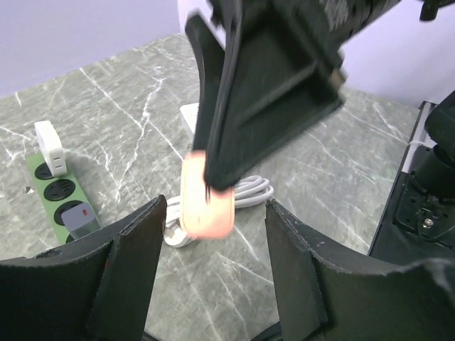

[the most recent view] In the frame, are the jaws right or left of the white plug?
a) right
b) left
a)
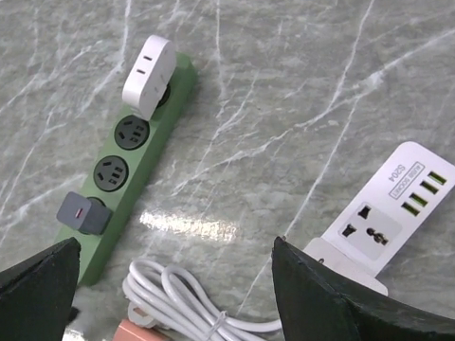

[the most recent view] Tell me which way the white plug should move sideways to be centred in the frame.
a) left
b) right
b)
